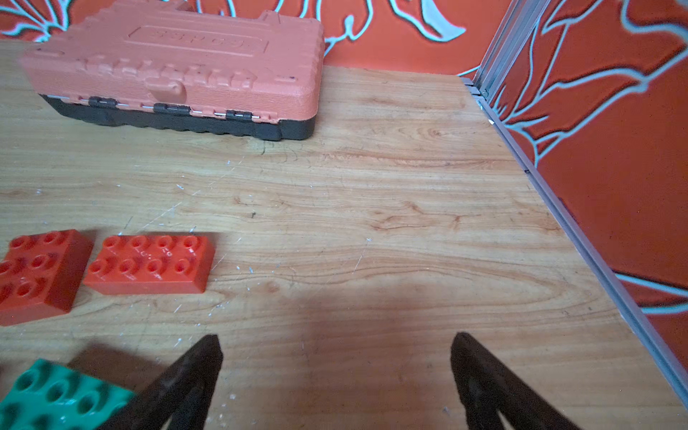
Between the salmon-pink case at (178, 70) and the green brick at (56, 398), how far is it in cm?
=> 22.4 cm or so.
Depth to the green brick at (56, 398), please. (in cm)
=> The camera is 11.3 cm from the green brick at (56, 398).
For the surface at (348, 328) and the salmon-pink case at (178, 70), whose distance to the camera is larger?
=> That would be the salmon-pink case at (178, 70).
